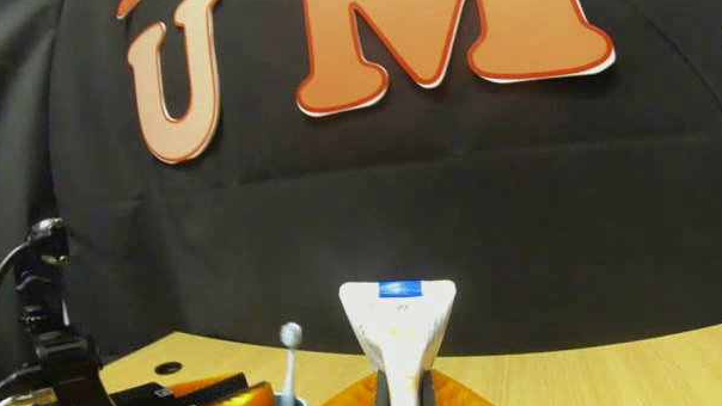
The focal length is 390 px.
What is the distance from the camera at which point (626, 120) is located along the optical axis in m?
0.297

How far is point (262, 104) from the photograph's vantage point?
1.567 ft

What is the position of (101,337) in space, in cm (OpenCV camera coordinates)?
(-64.8, 36.3, 72.4)

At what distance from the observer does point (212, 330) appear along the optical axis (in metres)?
0.649

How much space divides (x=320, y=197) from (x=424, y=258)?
151 mm

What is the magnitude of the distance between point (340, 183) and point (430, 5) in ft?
0.829

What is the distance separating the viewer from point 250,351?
0.571 m

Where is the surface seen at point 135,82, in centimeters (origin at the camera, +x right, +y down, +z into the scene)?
(-43.8, -25.8, 61.0)

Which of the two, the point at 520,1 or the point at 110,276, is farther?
the point at 110,276

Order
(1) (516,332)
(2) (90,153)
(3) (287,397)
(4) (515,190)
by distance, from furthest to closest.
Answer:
1. (2) (90,153)
2. (1) (516,332)
3. (4) (515,190)
4. (3) (287,397)

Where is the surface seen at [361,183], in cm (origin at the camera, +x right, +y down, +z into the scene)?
(0.0, -2.6, 44.2)

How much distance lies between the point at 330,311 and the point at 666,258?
1.422 ft

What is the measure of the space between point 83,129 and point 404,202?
74.5 centimetres

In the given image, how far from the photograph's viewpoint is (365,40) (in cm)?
39.4

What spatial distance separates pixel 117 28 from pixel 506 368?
0.991 metres

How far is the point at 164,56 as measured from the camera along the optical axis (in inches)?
21.88

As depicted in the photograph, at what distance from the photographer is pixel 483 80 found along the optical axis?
1.150 feet

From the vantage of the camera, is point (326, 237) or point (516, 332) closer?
point (516, 332)

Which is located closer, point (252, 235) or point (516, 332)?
point (516, 332)

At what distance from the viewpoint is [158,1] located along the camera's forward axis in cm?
54.8

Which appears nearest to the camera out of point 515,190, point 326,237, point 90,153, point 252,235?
point 515,190

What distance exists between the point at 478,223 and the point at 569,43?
0.770 ft

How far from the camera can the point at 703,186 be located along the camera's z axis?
27.5 centimetres
